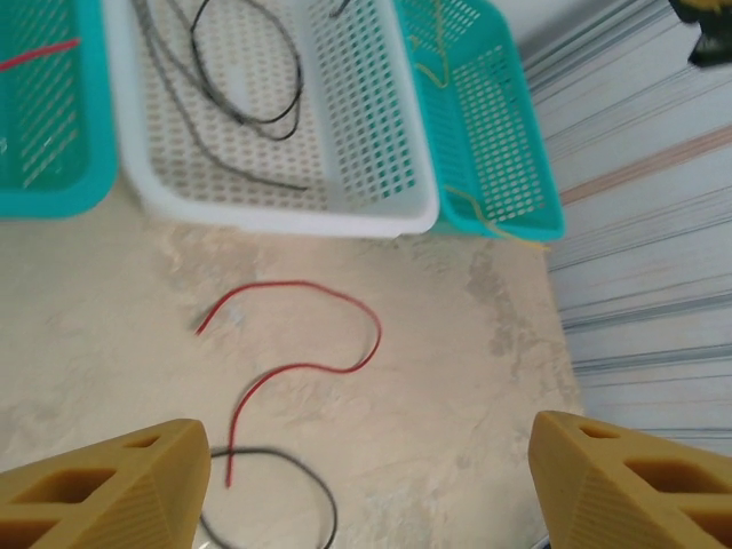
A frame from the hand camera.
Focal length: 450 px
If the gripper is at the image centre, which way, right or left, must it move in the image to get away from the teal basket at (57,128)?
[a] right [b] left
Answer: a
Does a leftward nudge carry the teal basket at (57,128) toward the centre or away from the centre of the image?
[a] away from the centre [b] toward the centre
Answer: a
